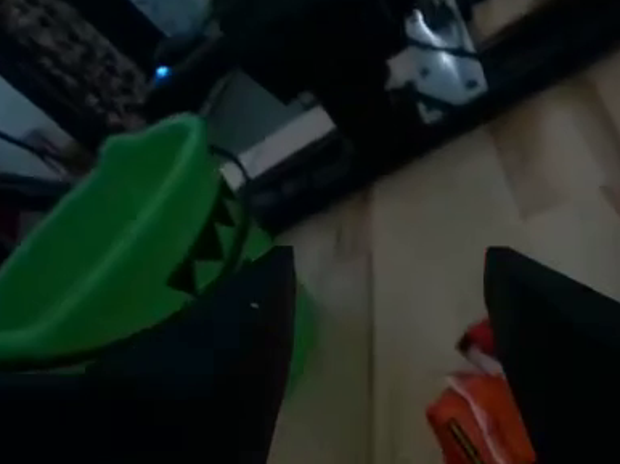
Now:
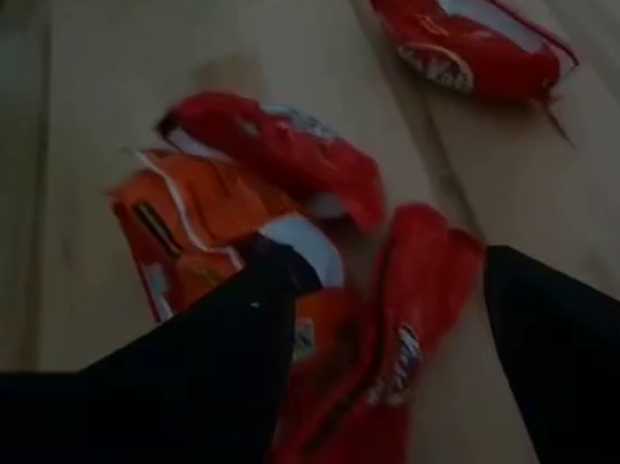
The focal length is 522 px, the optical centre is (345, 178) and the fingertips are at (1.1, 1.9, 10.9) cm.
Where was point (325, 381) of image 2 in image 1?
out of view
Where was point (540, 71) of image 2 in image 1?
out of view
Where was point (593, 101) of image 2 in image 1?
out of view
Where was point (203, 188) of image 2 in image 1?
[501, 410]
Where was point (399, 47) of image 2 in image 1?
out of view
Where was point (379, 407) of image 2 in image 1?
out of view
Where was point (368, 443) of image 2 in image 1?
out of view
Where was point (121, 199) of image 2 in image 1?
[435, 415]
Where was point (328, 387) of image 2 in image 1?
out of view
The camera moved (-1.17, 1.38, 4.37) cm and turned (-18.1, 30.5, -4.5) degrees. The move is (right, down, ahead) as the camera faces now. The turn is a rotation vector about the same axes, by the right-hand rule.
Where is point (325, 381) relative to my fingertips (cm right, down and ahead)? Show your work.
Same point in image 1: out of view, so can't triangulate
Depth by eye ≈ 12.8 cm
Right of the camera = (x − centre x) × depth ÷ focal length = (325 − 345) × 12.8 ÷ 522 = -0.5 cm
Down from the camera = (y − centre y) × depth ÷ focal length = (381 − 178) × 12.8 ÷ 522 = 5.0 cm
From the fingertips = (right, down, depth) − fingertips = (-0.5, 5.0, 12.8) − (1.1, 1.9, 10.9) = (-1.6, 3.1, 1.9) cm
Would the fingertips close on that exact spot? no
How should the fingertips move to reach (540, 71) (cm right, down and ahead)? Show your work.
Same point in image 1: out of view, so can't triangulate
Depth by eye ≈ 16.5 cm
Right of the camera = (x − centre x) × depth ÷ focal length = (540 − 345) × 16.5 ÷ 522 = 6.2 cm
Down from the camera = (y − centre y) × depth ÷ focal length = (71 − 178) × 16.5 ÷ 522 = -3.4 cm
From the fingertips = (right, down, depth) − fingertips = (6.2, -3.4, 16.5) − (1.1, 1.9, 10.9) = (5.1, -5.3, 5.6) cm
Would the fingertips close on that exact spot? no
